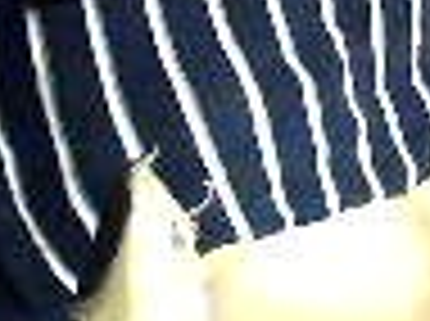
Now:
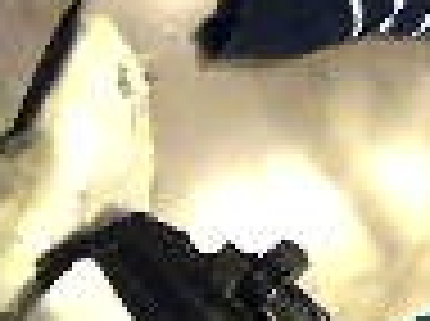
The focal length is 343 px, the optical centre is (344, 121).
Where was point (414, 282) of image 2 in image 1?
out of view
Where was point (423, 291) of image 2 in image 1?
out of view
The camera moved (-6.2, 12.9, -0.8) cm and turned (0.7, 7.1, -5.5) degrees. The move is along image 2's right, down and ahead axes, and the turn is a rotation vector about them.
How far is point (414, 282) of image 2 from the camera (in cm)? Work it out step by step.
Same point in image 1: out of view, so can't triangulate
Depth by eye ≈ 31.3 cm
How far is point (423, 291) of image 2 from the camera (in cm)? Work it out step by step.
Same point in image 1: out of view, so can't triangulate
Depth by eye ≈ 32.6 cm
